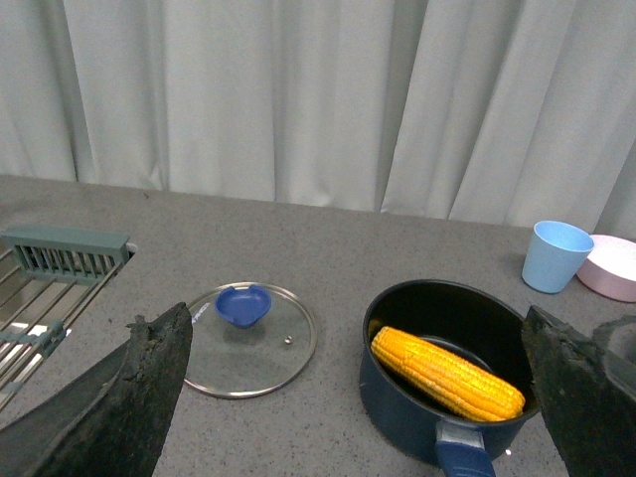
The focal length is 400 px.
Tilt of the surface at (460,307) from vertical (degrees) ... 3°
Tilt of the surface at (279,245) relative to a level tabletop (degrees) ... 0°
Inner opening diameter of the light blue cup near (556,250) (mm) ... 68 millimetres
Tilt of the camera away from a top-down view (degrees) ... 58°
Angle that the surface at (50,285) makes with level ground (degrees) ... 5°
